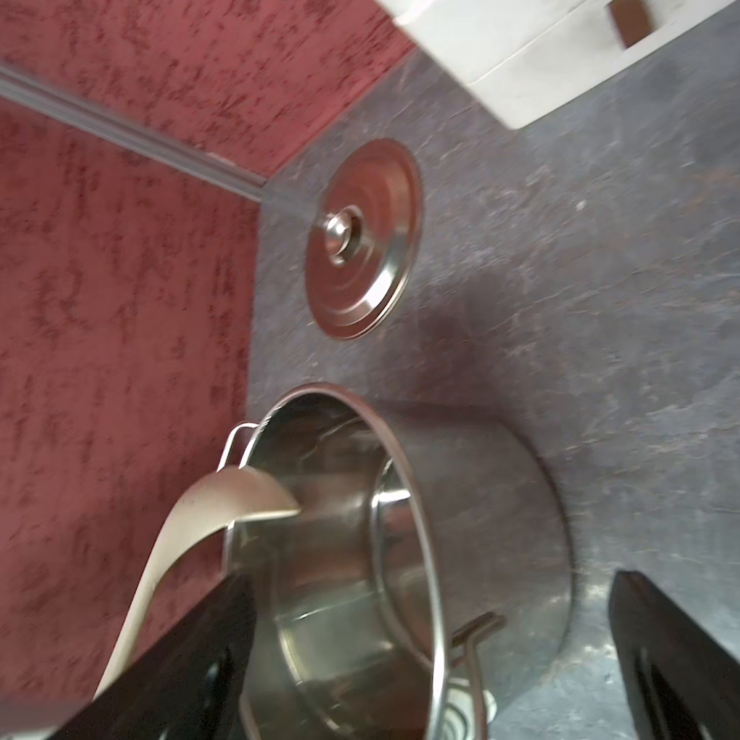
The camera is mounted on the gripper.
Looking down the gripper's axis, the fingertips are behind the steel pot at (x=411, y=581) by 23.2 cm.
The lateral shift required before the jaws line up with the steel pot is 1.9 cm to the left.
